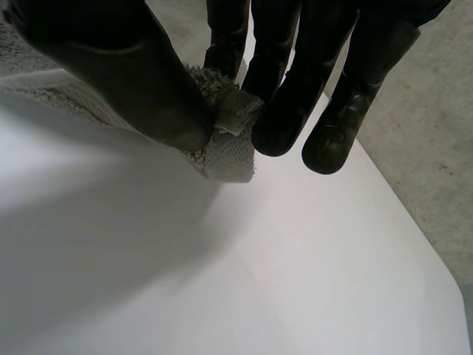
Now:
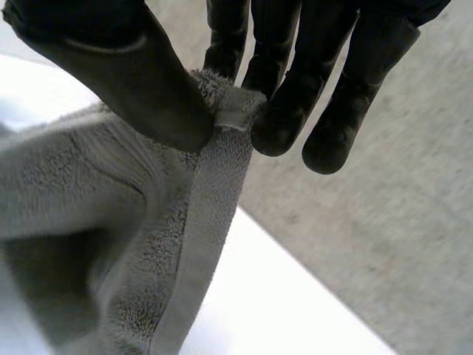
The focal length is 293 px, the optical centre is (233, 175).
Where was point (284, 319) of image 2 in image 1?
[350, 181]
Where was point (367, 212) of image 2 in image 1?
[465, 104]
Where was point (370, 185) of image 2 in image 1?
out of view
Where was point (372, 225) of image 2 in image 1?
[465, 119]
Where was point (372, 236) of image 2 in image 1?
[460, 131]
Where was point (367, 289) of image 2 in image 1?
[429, 186]
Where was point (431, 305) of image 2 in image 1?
out of view
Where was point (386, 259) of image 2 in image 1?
[465, 159]
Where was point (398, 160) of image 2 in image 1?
out of view
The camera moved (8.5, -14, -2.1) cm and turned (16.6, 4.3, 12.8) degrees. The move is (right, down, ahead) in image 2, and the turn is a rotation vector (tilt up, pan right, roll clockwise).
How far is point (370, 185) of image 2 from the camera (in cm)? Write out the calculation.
Match in image 1: out of view, so can't triangulate
Depth ≈ 62.1 cm
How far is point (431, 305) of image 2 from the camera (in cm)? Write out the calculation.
Match in image 1: out of view, so can't triangulate
Depth ≈ 58.7 cm
